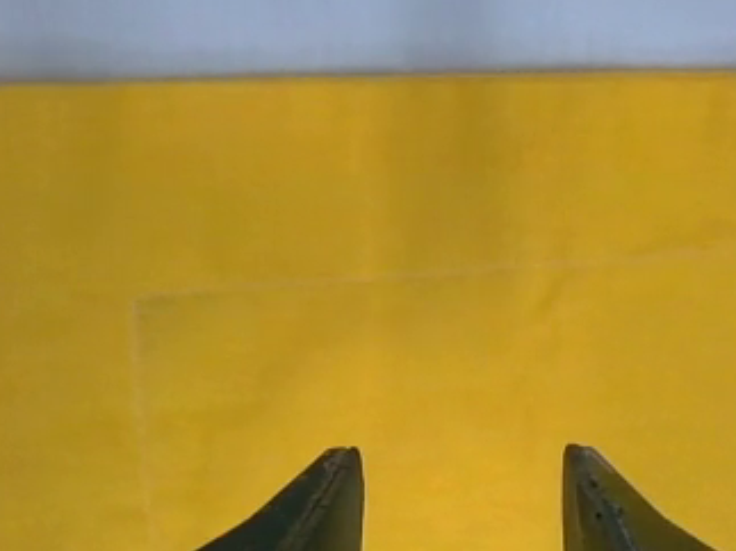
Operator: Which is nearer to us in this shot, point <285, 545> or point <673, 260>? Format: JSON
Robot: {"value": "point <285, 545>"}
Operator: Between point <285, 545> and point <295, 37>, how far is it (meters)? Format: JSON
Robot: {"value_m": 0.118}
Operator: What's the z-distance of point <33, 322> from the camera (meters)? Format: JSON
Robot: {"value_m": 0.196}
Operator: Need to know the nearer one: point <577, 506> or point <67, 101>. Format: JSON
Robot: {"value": "point <577, 506>"}
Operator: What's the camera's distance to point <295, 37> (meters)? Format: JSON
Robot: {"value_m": 0.187}
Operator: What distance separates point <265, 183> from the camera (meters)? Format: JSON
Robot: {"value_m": 0.193}
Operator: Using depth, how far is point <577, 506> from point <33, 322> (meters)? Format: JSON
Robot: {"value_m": 0.127}
